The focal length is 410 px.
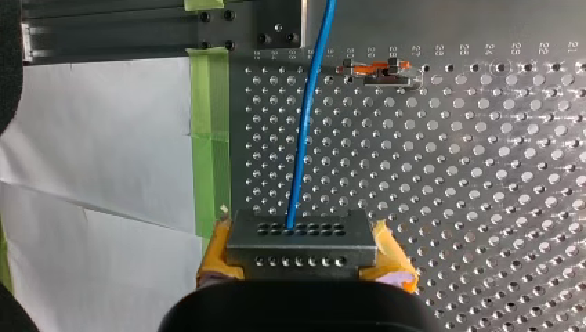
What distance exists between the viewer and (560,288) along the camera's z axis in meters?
0.361

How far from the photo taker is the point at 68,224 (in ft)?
1.961

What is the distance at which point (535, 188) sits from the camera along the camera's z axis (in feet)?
1.173

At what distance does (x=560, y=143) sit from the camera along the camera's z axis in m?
0.342

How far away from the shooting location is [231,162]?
46.7 centimetres

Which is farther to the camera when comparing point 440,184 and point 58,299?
point 58,299

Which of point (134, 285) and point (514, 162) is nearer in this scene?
point (514, 162)

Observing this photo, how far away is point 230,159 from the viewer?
467 mm

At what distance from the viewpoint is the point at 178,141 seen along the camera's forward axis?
49.1 centimetres

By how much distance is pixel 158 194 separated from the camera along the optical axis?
51.9 cm

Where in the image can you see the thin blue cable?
(304, 139)

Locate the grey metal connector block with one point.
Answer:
(300, 235)

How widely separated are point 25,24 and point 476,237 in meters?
0.620

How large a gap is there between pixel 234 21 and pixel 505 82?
0.878ft

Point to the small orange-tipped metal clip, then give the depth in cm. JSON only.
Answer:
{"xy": [376, 68], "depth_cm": 23.6}

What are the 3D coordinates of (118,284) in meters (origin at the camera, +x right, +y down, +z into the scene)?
(-0.249, 0.150, 0.588)

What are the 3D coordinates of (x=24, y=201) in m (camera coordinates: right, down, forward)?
(-0.409, 0.036, 0.631)

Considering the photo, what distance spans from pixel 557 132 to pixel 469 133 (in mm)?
67

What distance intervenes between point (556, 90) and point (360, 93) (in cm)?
16.2

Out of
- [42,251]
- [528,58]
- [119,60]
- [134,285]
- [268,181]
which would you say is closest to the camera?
[528,58]
